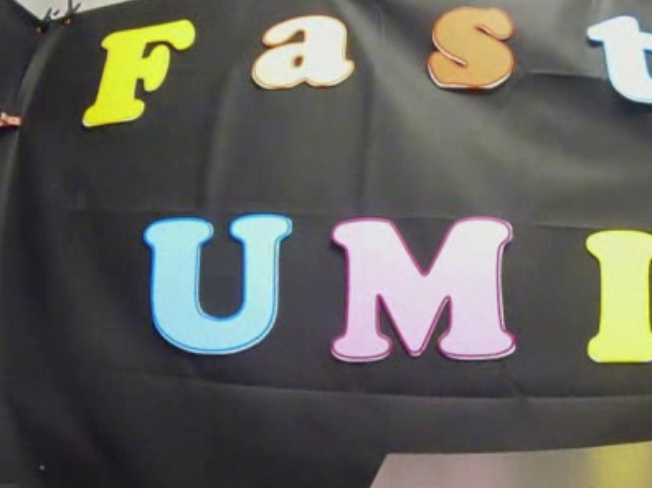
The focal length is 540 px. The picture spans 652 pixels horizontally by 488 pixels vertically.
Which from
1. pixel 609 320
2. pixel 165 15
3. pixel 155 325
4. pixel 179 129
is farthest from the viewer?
pixel 165 15

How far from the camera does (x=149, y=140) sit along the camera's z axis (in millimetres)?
1221

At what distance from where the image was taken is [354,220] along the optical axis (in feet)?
3.567

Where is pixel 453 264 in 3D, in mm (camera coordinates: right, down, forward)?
(245, 45, 1029)

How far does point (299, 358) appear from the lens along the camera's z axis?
103.5 cm

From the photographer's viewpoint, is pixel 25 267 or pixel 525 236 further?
pixel 25 267

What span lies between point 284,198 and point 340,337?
0.345 metres

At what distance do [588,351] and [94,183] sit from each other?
3.848 feet

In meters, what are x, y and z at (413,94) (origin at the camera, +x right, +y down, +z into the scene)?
(0.178, -0.379, 1.141)

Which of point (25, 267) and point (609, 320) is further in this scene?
point (25, 267)

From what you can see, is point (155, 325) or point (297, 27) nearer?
point (155, 325)

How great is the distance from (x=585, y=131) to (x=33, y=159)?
1355mm

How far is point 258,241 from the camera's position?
43.57 inches

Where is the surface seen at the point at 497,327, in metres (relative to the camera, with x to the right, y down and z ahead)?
(0.325, 0.182, 0.983)

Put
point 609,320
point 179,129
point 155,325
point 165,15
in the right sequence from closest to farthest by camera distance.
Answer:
point 609,320 < point 155,325 < point 179,129 < point 165,15

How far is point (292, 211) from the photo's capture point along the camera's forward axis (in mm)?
1113

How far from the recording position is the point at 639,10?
110.1 cm

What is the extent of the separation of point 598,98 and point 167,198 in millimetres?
987

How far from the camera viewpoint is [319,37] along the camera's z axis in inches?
48.36

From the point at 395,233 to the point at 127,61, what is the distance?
35.67 inches

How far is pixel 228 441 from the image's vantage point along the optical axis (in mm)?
1014

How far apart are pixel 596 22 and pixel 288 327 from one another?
1.091 m

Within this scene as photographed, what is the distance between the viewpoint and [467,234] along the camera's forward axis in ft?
3.402
